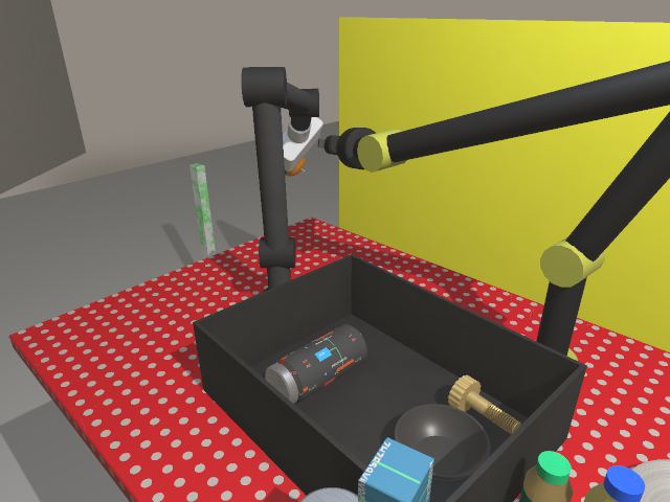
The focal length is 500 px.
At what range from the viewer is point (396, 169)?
121.7 centimetres

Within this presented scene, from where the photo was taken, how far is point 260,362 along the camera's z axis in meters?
0.776

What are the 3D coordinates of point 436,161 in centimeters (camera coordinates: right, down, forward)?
(23.0, -20.4, 112.9)

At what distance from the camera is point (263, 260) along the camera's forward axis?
2.760 ft

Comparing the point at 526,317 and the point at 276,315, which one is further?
the point at 526,317

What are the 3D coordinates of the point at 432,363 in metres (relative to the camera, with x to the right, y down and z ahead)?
(0.152, 0.175, 0.772)

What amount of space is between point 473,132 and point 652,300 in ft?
1.720

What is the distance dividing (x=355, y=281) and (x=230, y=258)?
36.0cm

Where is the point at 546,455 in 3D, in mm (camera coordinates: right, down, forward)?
(212, 205, 496)

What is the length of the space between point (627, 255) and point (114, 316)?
942 millimetres

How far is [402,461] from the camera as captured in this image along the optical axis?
0.352 metres

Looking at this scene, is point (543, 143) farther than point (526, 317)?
Yes

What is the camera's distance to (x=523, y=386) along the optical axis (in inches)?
25.91

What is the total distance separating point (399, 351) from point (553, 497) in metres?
0.343

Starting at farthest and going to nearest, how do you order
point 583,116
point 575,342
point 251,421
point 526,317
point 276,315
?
point 526,317 > point 575,342 > point 276,315 > point 251,421 > point 583,116

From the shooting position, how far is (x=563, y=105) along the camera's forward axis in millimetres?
579

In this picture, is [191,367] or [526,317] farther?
[526,317]

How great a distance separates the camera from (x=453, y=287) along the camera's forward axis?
3.229 feet

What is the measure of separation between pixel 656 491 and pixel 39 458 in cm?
189.7

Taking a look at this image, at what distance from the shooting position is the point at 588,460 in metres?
0.610

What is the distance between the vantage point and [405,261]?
1.081 m

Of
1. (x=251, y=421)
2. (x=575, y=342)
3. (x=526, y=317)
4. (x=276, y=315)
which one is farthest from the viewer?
(x=526, y=317)

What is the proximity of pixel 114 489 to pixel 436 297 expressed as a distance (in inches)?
57.09
